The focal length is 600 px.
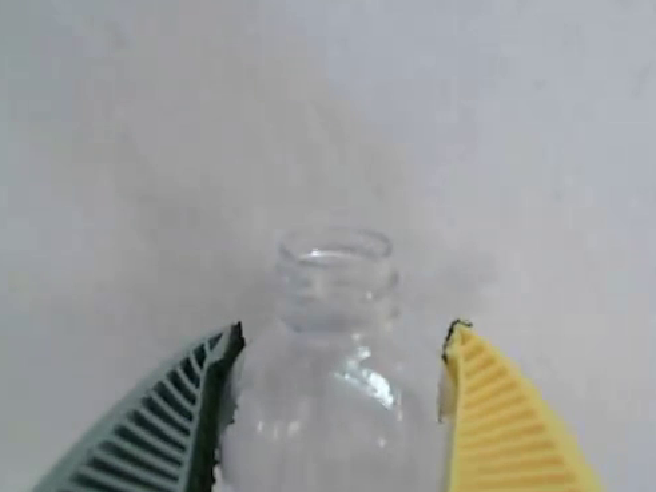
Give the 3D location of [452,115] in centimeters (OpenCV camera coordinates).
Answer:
(3.0, -3.1, 14.6)

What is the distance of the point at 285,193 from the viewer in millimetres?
152

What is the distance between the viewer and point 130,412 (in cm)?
9.8

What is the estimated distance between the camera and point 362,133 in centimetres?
14.8

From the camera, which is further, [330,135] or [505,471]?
[330,135]

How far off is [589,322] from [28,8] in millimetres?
159

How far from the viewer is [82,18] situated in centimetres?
14.8

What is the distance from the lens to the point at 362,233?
15.1 cm

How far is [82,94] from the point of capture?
15.2 centimetres

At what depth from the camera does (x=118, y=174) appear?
0.509 feet

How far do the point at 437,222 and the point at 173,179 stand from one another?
6.8 cm

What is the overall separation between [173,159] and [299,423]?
75 mm

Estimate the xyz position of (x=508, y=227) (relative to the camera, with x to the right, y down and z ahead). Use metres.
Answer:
(0.044, -0.004, 0.149)

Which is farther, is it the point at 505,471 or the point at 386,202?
the point at 386,202

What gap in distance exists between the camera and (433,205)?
0.490ft

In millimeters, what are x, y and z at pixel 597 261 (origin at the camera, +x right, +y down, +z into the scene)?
(65, 4, 148)

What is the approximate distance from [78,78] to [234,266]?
6.2cm

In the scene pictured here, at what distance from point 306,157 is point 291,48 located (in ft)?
0.085

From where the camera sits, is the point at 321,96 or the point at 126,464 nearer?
the point at 126,464

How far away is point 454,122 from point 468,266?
0.116 feet

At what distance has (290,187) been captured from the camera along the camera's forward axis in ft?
0.496
